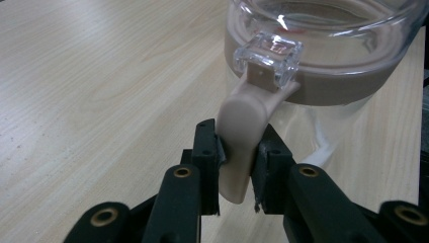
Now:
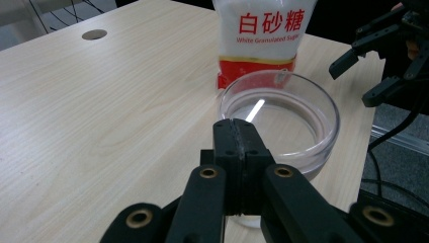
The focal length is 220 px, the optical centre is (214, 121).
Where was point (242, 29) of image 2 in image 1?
out of view
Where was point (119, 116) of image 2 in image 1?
[114, 68]
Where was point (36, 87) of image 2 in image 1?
[15, 45]
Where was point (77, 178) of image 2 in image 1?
[66, 137]
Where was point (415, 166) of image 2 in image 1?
out of view
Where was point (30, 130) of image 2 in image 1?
[9, 89]
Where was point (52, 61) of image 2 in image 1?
[32, 17]
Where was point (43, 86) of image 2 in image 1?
[22, 43]
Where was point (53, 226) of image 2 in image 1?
[39, 192]
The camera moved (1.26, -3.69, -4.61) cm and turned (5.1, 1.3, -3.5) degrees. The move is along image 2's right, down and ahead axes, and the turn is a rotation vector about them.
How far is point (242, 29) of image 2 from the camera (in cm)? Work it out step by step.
Match in image 1: out of view, so can't triangulate
Depth by eye ≈ 23.8 cm
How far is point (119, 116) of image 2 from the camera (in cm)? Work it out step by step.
Match in image 1: (114, 68)
Lens distortion: small
Without the rotation = (114, 68) rotated by (-5.1, -1.3, 3.5) degrees = (113, 82)
Shift in y = 82 − 116 = -34 px
Pixels from centre = 82 − 121 = -39 px
Depth = (focal length × move down − pixels from centre × move ahead) / shift = (220 × (-3.69) − (-39) × (-4.61)) / (-34) = (-811.8 − 179.79) / (-34) = -991.59 / (-34) = 29.2 cm
